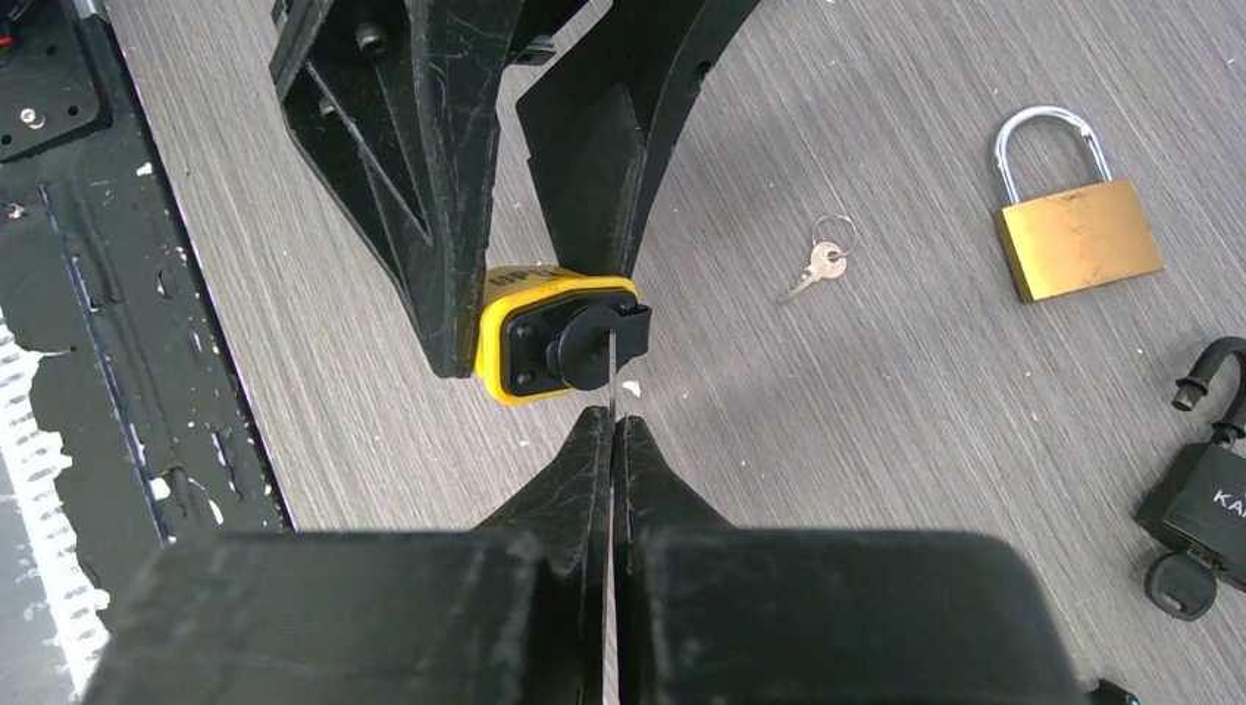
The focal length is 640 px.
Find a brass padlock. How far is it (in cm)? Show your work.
Pixel: (1074, 234)
Opposite edges: (996, 221), (1124, 178)
Apparent span = √((1124 - 996)² + (221 - 178)²) = 135 px
Actual span ≈ 6.7 cm
Distance from the camera = focal length · actual span / apparent span = 640 · 6.7 / 135 = 31.8 cm
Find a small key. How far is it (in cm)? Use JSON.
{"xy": [827, 263], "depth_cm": 33.4}
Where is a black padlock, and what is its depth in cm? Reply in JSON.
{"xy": [1192, 513], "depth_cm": 28.9}
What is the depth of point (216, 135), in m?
0.358
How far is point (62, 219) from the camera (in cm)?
35.3
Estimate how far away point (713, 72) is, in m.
0.350
